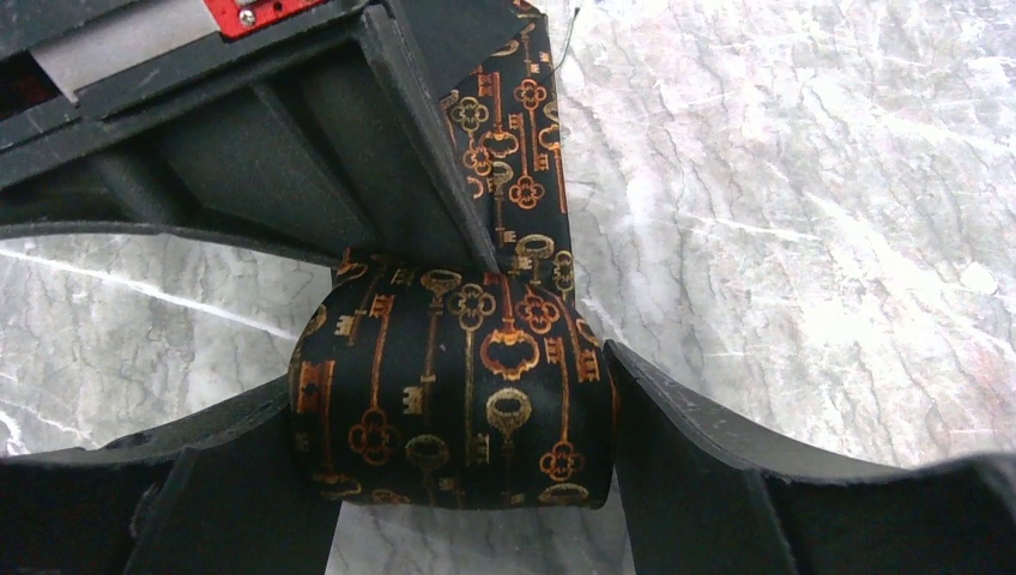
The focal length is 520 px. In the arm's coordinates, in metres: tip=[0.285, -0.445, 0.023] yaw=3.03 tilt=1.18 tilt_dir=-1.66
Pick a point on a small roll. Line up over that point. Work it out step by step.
Small roll: pixel (453, 394)
Going straight down, the gripper lands at: (485, 351)
Gap right in the picture ≈ -0.002 m
Gap up in the picture ≈ -0.017 m
Picture right, in the arm's axes = (cos(yaw), sin(yaw)) = (cos(3.03), sin(3.03)) = (-0.994, 0.111)
Picture up, in the arm's axes = (-sin(yaw), cos(yaw)) = (-0.111, -0.994)
Move = gap right · picture right + gap up · picture up = -0.002 · (-0.994, 0.111) + (-0.017) · (-0.111, -0.994) = (0.004, 0.017) m
New position = tip + move = (0.285, -0.445) + (0.004, 0.017) = (0.289, -0.428) m
Length of the move = √(0.004² + 0.017²) = 0.017 m
Lined up before moving (within 0.02 m)? 0.017 < 0.02, so yes
